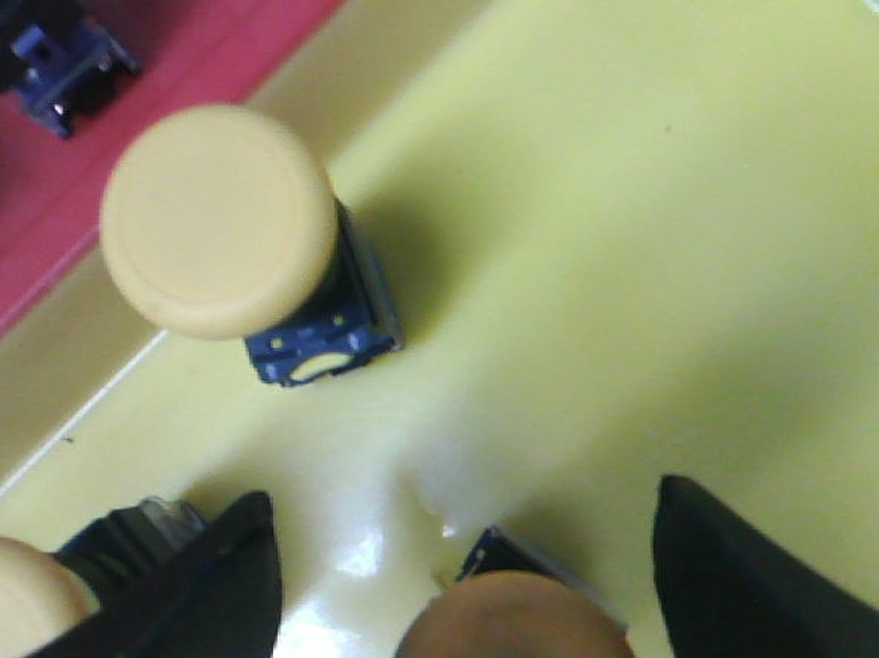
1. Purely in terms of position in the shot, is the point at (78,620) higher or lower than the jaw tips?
lower
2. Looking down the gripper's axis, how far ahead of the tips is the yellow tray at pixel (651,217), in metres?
around 0.092 metres
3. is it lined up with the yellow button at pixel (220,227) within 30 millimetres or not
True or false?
false
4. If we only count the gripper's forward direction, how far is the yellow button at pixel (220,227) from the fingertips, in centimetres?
around 2.0 centimetres
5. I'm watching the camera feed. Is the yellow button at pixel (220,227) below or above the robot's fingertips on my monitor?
above
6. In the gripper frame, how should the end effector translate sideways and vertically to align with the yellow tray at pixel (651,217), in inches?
right by 1.8 inches, up by 1.3 inches
